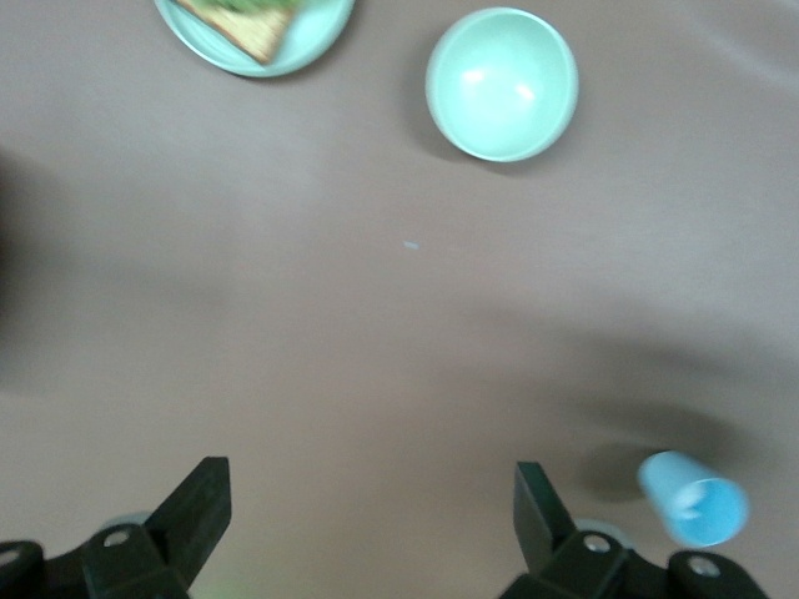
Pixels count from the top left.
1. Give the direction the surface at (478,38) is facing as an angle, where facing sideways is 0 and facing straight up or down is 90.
About 48°.
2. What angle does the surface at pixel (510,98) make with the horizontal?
About 8°.
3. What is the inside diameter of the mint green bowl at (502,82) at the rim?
About 5 inches.
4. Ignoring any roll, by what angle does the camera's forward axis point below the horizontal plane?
About 81°.
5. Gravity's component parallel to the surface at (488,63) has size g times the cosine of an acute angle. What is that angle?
About 71°.
